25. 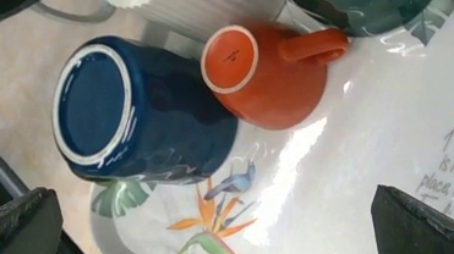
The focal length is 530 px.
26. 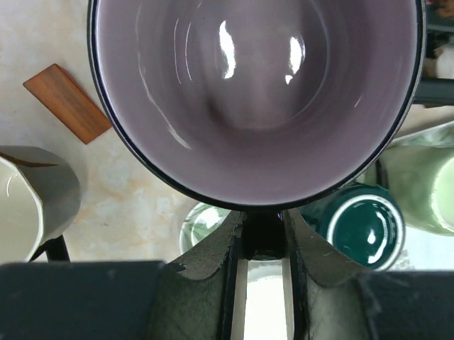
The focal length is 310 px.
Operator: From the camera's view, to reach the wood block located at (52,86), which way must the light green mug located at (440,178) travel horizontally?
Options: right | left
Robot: left
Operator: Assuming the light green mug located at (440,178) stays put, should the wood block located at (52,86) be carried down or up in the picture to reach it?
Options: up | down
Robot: down
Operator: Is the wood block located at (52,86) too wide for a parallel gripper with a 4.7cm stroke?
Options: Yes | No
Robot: No
